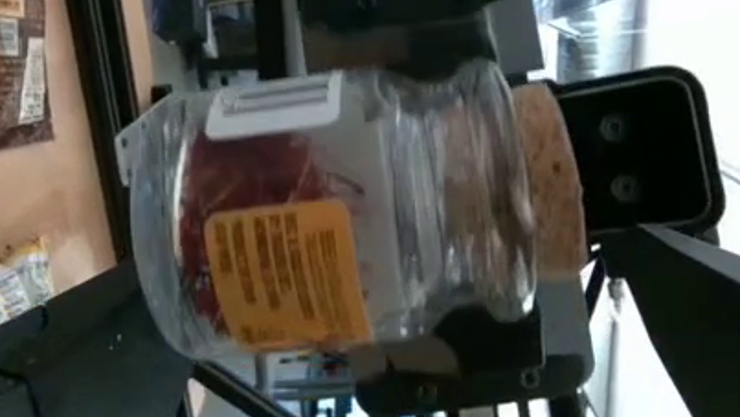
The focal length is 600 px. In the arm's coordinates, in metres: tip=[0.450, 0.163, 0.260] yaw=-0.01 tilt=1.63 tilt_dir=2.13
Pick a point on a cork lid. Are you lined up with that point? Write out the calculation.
Cork lid: at (553, 179)
Where the gripper would land if lowered straight down: left of the picture
Error right in the picture ≈ -0.005 m, ignoring height (the point only appears right of the landing spot because of the viewpoint)
Error up in the picture ≈ -0.035 m
Picture right, in the arm's axes = (cos(yaw), sin(yaw)) = (cos(-0.01), sin(-0.01)) = (1.000, -0.010)
Picture up, in the arm's axes = (-sin(yaw), cos(yaw)) = (0.010, 1.000)
Move = error right × picture right + error up × picture up = -0.005 × (1.000, -0.010) + (-0.035) × (0.010, 1.000) = (-0.005, -0.035) m
Goal = tip + move = (0.450, 0.163) + (-0.005, -0.035) = (0.445, 0.128) m
Length of the move = √((-0.005)² + (-0.035)²) = 0.035 m
Lined up (within 0.02 m)? 0.035 ≥ 0.02, so no
